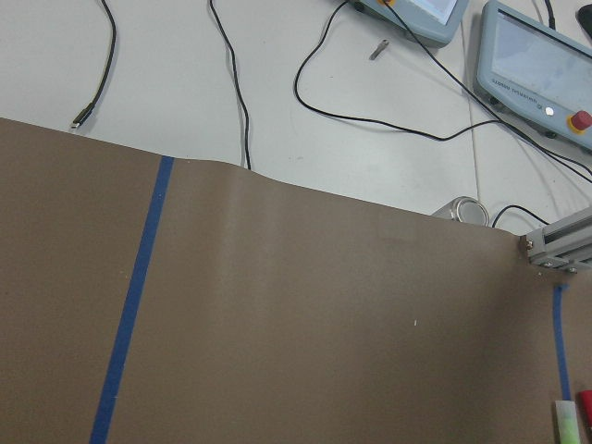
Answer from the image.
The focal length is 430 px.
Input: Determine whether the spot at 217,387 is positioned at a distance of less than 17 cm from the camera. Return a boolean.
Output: False
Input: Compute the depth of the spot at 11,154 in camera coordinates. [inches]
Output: Approximately 13.1 in.
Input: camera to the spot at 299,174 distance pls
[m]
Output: Somewhere near 0.533 m.
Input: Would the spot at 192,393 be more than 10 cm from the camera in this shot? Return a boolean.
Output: True
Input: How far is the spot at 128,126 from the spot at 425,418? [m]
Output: That's roughly 0.426 m.
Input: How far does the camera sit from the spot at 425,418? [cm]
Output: It's 35.5 cm away.
